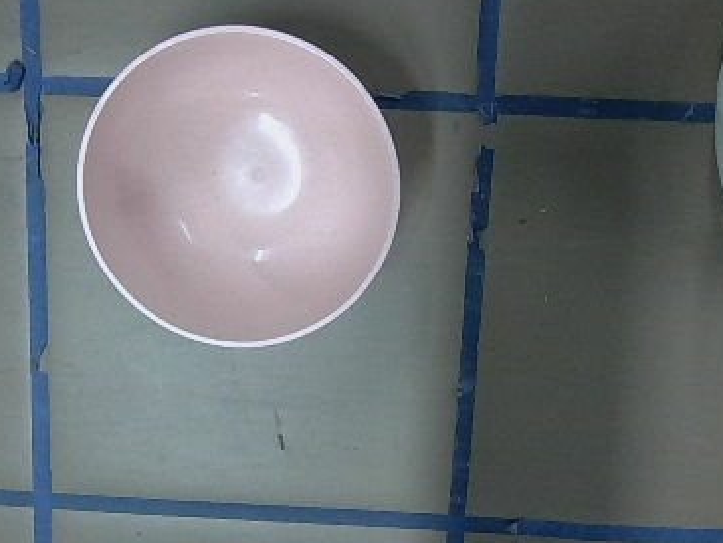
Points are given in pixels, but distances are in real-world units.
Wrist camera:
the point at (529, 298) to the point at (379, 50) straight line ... 15.5 centimetres
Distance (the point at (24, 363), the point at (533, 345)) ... 28.5 centimetres
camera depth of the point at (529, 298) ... 49.9 centimetres
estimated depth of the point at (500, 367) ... 50.8 centimetres
